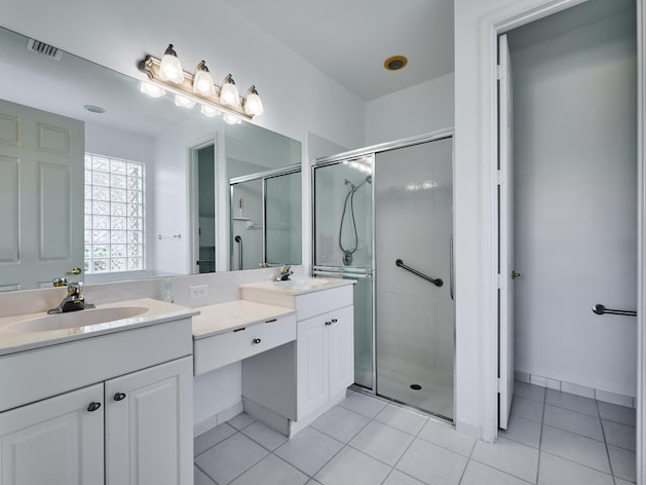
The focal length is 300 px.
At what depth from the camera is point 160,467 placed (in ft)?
3.71

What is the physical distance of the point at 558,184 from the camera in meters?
2.32

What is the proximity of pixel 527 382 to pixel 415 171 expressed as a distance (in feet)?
6.46

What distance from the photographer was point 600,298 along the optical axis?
217 cm

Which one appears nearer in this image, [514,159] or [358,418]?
[358,418]

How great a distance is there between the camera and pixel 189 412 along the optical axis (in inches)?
47.6

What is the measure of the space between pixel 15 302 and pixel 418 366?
7.75 feet

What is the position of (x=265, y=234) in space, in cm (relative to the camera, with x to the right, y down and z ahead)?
(-43, -6, 227)

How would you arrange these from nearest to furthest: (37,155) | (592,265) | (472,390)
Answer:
(37,155) → (472,390) → (592,265)

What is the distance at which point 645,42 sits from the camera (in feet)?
4.39

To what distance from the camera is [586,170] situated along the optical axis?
2206 mm

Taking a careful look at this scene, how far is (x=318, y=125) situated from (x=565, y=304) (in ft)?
8.03

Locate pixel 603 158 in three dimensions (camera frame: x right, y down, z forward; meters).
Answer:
(2.00, -0.60, 2.15)

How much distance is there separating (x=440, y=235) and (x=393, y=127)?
4.82ft

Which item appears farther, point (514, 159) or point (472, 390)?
point (514, 159)

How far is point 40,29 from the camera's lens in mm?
1277

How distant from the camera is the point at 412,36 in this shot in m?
2.25

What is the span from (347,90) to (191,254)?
225cm

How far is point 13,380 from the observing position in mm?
824

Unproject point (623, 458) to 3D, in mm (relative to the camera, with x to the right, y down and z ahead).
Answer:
(1577, 1133, 1569)

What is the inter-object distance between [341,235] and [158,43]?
172cm

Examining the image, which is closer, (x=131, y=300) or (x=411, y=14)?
(x=131, y=300)

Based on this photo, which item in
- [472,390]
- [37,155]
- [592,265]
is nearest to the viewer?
[37,155]
